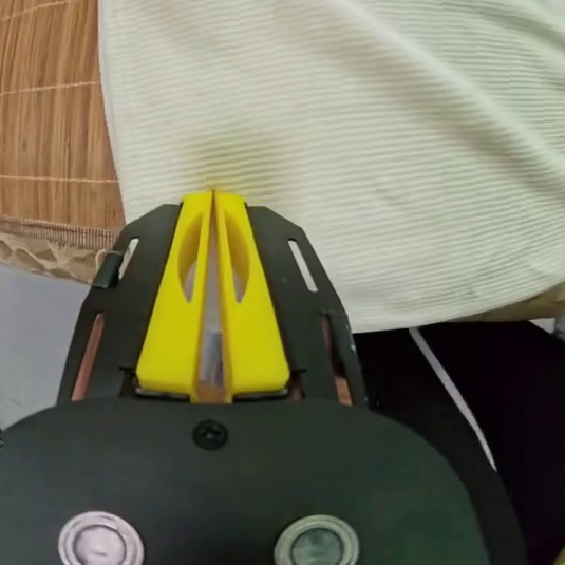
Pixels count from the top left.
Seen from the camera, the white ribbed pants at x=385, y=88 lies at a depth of 137 millimeters.
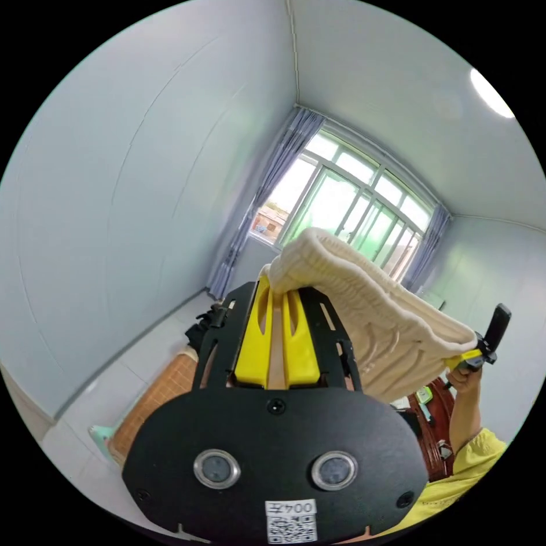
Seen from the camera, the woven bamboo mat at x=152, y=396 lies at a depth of 510 millimeters.
